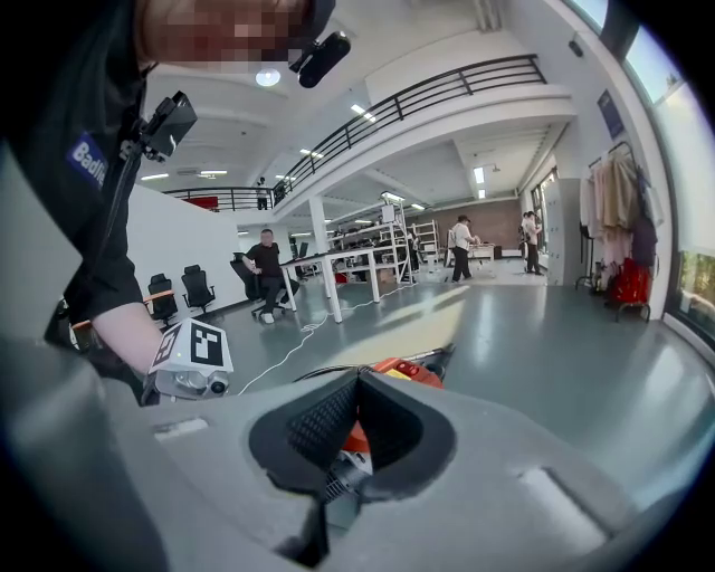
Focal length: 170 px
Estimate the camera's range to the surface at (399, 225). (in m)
3.072 m
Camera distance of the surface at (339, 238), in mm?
3638 mm
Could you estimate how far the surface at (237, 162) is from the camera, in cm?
504.7 cm
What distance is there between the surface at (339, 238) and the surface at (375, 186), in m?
2.083 m
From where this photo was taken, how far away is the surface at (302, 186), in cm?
380.4 cm
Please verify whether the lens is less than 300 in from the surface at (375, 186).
yes
